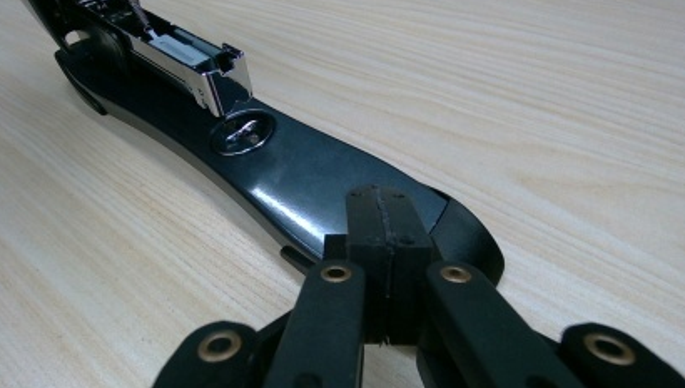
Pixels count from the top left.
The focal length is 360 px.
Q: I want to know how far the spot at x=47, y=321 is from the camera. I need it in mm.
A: Estimated at 114mm.
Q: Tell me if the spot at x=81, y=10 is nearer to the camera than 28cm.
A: Yep
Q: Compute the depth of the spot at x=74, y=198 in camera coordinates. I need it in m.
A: 0.147m from the camera.
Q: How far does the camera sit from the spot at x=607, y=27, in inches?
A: It's about 8.8in away.
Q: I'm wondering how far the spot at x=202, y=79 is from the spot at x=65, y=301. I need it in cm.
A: Roughly 8.7cm in a straight line.
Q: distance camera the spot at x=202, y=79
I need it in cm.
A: 12.3cm or so.
